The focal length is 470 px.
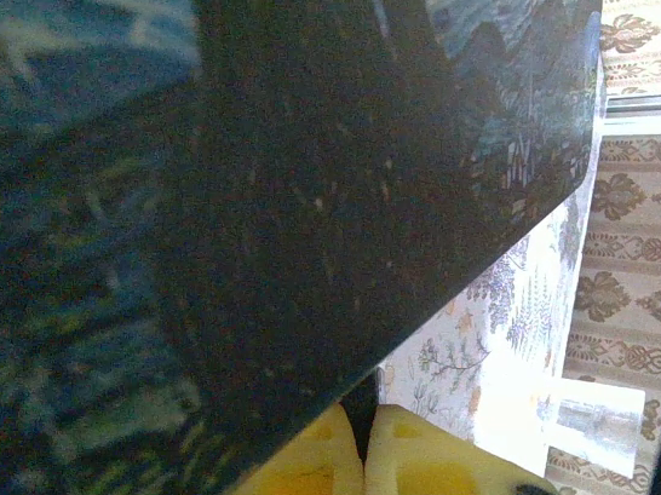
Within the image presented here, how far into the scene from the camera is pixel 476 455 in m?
0.07

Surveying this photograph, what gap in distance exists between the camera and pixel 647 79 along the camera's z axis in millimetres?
583

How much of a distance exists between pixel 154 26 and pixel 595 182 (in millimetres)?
666

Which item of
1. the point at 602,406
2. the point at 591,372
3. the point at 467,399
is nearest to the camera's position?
the point at 467,399

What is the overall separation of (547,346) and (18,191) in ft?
1.69

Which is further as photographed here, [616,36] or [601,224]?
[601,224]

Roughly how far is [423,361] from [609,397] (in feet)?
1.04

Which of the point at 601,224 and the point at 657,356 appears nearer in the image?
the point at 657,356

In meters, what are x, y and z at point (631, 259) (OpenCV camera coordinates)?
(0.397, 0.016, 0.596)

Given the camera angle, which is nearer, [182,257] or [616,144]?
[182,257]

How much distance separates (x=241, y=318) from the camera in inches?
1.66

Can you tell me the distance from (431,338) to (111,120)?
22.7 cm

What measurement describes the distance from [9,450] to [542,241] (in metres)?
0.43

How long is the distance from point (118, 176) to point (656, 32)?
0.65 metres

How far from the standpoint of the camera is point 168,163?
0.04 m

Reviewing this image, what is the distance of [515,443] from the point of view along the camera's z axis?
40.8cm

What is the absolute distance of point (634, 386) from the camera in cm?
55.0

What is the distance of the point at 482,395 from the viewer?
1.049 feet

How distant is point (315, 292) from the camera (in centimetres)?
4.8

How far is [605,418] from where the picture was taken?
42.9 centimetres

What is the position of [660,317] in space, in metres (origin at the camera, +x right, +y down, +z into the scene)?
(0.411, 0.087, 0.557)

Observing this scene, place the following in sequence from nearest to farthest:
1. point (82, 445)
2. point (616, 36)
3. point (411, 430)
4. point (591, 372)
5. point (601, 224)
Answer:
point (82, 445), point (411, 430), point (616, 36), point (591, 372), point (601, 224)

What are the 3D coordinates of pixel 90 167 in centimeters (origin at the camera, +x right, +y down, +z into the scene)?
(-1.6, -0.5, 3.3)
